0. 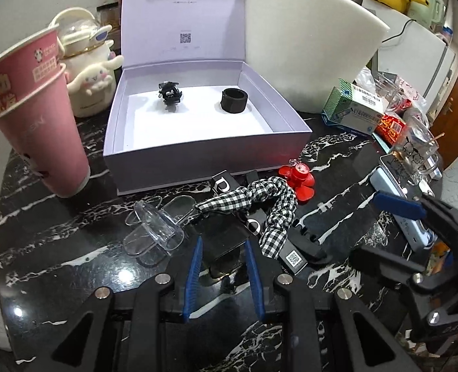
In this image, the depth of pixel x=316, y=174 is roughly 0.26 meters.
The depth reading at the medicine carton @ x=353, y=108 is 0.30 meters.
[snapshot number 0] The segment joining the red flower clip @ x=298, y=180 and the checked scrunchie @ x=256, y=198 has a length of 0.08 meters.
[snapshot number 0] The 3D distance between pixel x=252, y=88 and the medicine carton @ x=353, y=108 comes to 0.19 meters.
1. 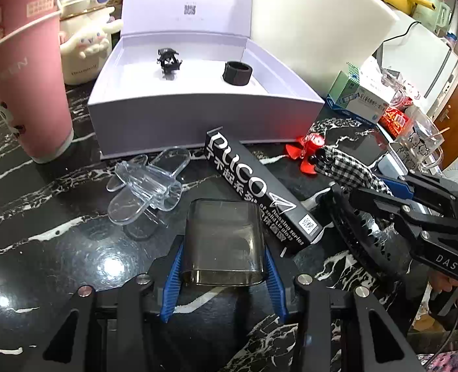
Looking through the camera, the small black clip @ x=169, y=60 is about 0.23 meters away.
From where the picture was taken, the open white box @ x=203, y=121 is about 0.16 meters away.
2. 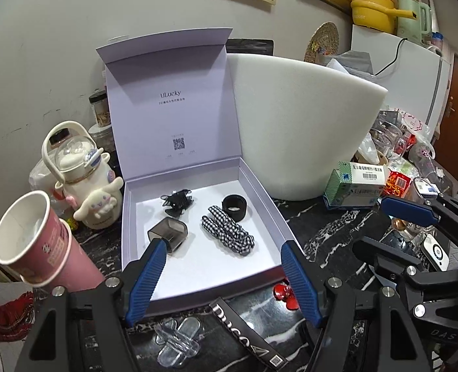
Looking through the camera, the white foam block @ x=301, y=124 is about 0.29 meters away.
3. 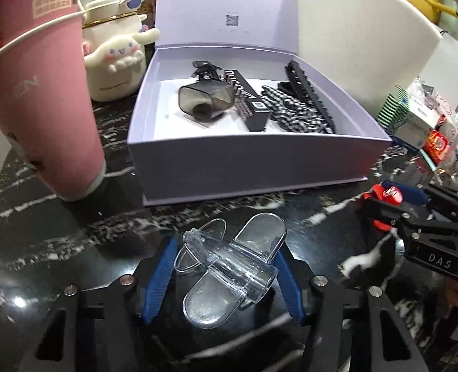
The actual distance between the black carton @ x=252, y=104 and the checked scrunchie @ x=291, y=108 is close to 0.05 meters.
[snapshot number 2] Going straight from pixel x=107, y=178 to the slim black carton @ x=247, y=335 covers 0.30 meters.
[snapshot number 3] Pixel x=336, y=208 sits 0.16 meters from the camera.
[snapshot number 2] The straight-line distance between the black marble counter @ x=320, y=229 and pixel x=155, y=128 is 0.34 meters.
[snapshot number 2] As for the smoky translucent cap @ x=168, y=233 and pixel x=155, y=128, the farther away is pixel x=155, y=128.
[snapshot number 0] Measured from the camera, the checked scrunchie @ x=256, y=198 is 0.16 meters away.
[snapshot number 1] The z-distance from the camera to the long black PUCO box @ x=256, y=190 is 0.14 meters.
